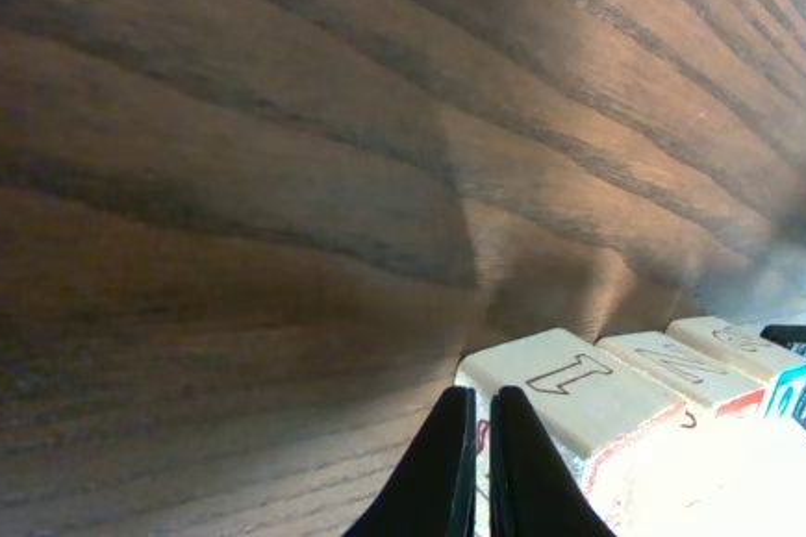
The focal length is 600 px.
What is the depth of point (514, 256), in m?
0.110
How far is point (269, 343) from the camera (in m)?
0.080
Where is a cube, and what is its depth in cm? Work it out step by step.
Pixel: (719, 389)
Opposite edges: (611, 337), (760, 414)
Size in pixels = sqrt((760 - 611)^2 + (414 - 337)^2) = 168 px
Physical size ≈ 3.9 cm
Distance from the camera = focal length * physical size / size in pixels = 600 * 3.9 / 168 = 13.9 cm
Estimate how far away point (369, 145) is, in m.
0.082
